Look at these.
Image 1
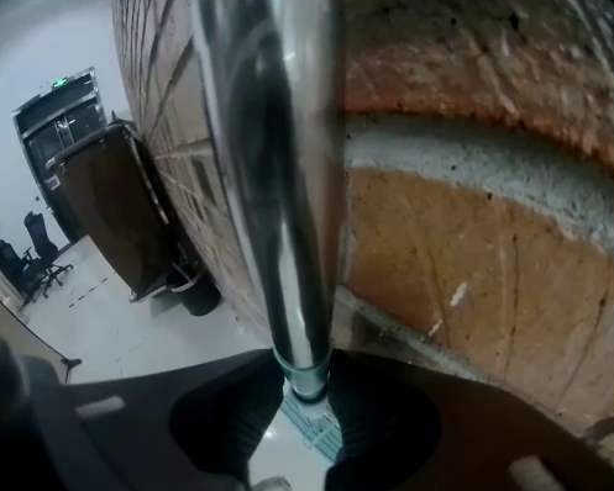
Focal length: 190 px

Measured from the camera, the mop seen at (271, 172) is 1.6 in away.
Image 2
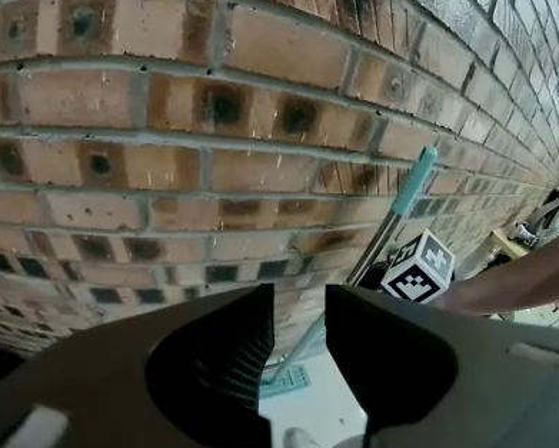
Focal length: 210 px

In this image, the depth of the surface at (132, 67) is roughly 4.8 in.
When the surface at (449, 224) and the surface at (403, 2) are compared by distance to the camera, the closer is the surface at (403, 2).
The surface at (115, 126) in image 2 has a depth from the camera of 5.8 in.
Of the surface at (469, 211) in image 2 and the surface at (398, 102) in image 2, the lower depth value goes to the surface at (398, 102) in image 2.
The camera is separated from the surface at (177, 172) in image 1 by 10.7 in.
